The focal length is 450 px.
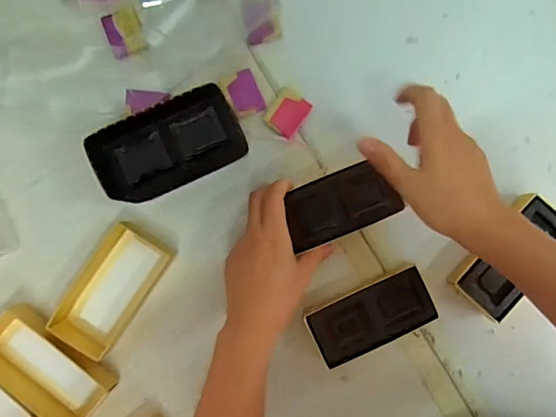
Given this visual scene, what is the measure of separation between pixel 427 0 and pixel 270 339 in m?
0.347

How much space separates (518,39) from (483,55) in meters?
0.037

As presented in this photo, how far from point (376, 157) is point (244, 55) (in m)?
0.181

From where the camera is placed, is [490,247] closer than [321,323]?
Yes

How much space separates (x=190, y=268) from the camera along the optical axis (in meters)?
0.446

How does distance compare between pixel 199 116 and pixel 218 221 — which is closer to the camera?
pixel 199 116

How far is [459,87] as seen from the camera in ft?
1.444

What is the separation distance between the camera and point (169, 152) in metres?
0.388

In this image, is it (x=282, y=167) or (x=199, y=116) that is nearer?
(x=199, y=116)

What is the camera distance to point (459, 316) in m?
0.427

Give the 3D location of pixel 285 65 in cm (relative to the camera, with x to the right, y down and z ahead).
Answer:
(0.9, -13.5, 43.9)

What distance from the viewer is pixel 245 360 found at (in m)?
0.332

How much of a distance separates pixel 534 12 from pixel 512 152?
0.136 metres

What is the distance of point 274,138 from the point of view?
435 millimetres

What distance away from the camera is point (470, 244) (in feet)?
1.011

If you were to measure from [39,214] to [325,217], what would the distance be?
267mm

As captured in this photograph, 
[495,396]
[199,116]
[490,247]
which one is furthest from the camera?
[495,396]

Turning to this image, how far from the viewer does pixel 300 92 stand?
43.7 centimetres

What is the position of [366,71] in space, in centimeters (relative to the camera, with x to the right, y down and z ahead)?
(8.6, -13.0, 43.4)

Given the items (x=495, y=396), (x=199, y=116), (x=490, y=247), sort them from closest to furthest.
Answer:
(x=490, y=247) < (x=199, y=116) < (x=495, y=396)

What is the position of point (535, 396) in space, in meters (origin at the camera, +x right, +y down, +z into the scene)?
(0.256, 0.186, 0.416)

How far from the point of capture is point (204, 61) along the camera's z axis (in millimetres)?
441

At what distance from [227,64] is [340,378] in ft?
1.051
